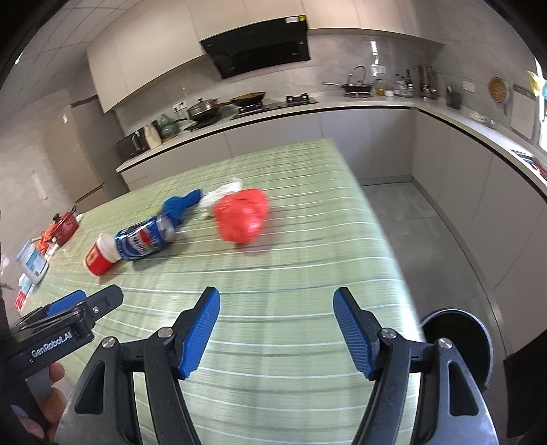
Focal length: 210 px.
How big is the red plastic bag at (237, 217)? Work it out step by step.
Real size ~ 8.1 cm
Endpoints: (215, 223), (267, 211)
Size in the image = sqrt((267 - 215)**2 + (223 - 211)**2) = 53 px
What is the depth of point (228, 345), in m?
0.193
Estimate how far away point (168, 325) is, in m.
0.223
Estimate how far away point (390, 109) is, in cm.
125.0
